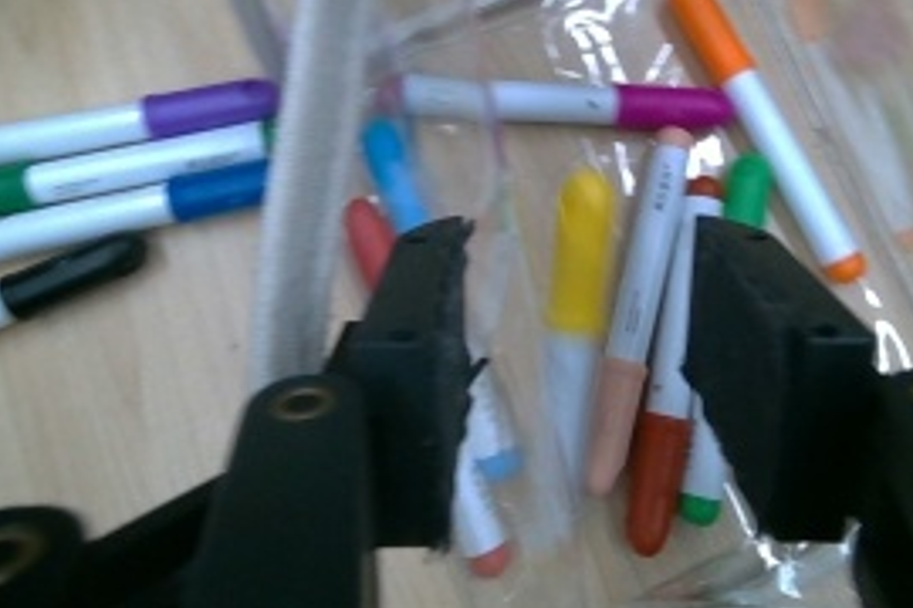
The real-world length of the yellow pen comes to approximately 10.2 centimetres.
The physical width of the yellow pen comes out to 2.1 centimetres.
